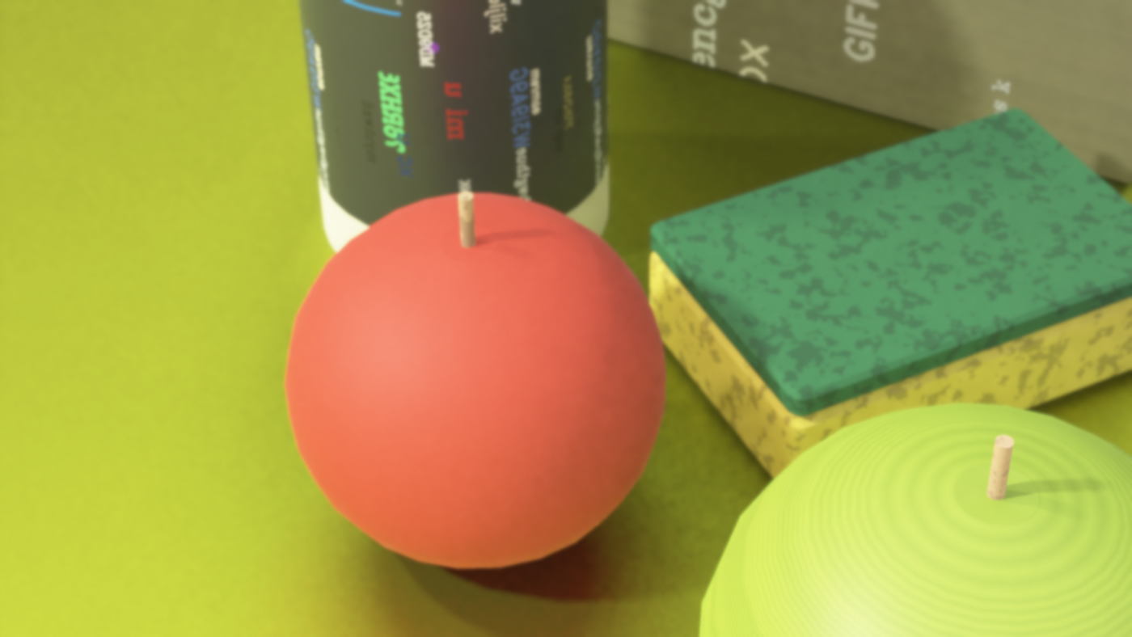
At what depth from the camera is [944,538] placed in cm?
29.2

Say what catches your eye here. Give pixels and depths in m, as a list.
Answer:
- sponge (900, 285): 0.407 m

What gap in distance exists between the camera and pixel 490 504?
35.5 centimetres

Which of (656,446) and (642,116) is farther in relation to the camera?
(642,116)

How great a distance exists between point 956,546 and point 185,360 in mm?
196

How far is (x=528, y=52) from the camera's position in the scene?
1.354ft

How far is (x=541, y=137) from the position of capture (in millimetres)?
427

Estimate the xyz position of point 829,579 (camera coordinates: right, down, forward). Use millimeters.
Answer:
(36, 36, 295)

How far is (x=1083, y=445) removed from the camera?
31.0cm

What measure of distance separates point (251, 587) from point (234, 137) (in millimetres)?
141

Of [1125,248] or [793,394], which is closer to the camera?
[793,394]

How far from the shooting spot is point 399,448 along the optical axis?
0.352m

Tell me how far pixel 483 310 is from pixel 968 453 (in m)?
0.088

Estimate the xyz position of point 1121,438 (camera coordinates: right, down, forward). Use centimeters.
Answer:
(10.8, 2.3, 41.3)

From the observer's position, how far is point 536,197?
17.17 inches

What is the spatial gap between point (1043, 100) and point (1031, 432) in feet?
0.586

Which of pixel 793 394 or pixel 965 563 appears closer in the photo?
pixel 965 563

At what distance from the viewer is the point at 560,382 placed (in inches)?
13.86
